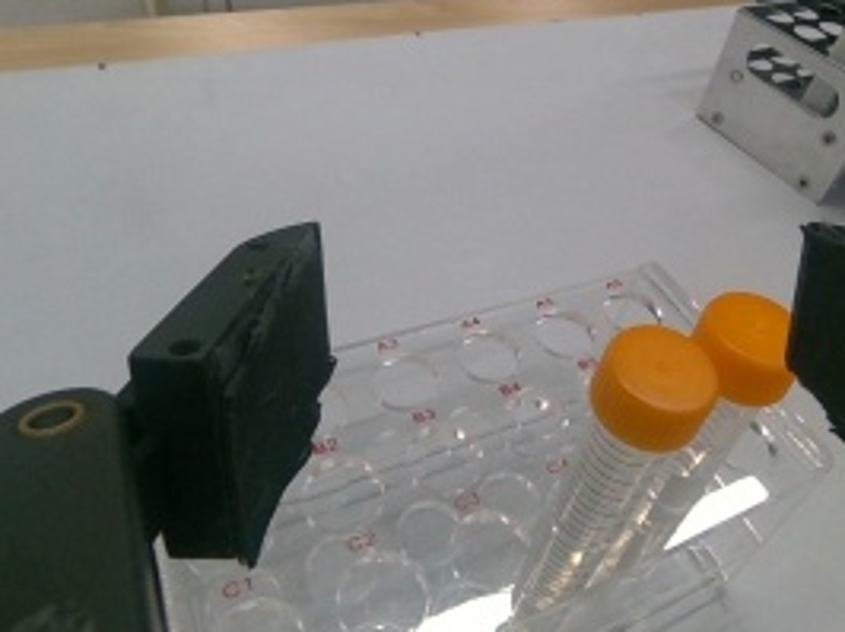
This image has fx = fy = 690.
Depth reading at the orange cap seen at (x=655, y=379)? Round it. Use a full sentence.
The orange cap seen at (x=655, y=379) appears at a camera distance of 5 inches.
